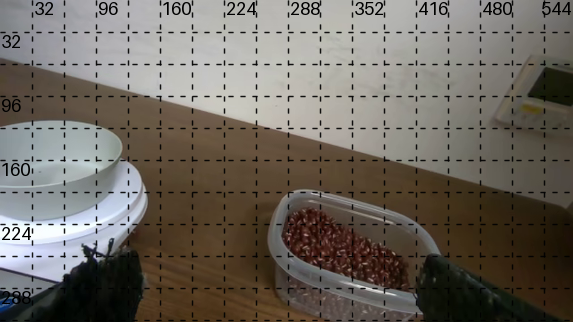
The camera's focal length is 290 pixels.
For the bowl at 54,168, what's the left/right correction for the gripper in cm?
left by 24.6

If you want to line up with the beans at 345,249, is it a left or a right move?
right

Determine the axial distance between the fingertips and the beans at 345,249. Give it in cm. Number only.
14.6

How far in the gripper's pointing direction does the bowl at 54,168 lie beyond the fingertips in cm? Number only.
20.1

